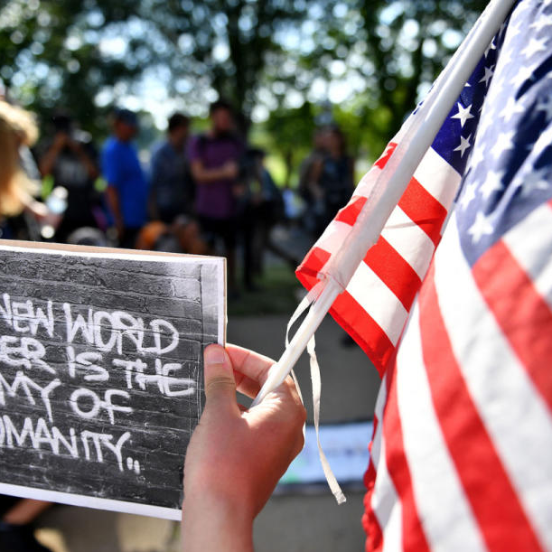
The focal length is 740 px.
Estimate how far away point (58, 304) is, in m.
1.370
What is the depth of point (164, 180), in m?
5.249
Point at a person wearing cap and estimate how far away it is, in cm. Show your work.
Pixel: (126, 179)
Edge pixels: (120, 108), (131, 247)
Size in pixels = √((131 − 120)² + (247 − 108)²) = 139 px
Physical size ≈ 92.4 cm
Distance from the camera = focal length × physical size / size in pixels = 740 × 92.4 / 139 = 491.9 cm
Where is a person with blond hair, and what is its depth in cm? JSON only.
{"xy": [4, 214], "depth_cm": 273.8}
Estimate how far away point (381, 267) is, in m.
1.568
